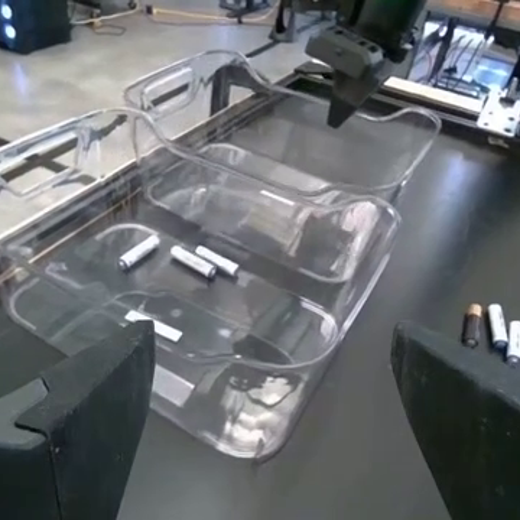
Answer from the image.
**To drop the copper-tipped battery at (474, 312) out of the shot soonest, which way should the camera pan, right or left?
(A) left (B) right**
A

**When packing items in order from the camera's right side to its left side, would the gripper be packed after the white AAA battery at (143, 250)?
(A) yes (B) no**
B

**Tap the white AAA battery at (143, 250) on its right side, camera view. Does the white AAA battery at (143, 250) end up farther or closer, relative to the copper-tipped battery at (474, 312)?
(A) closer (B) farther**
B

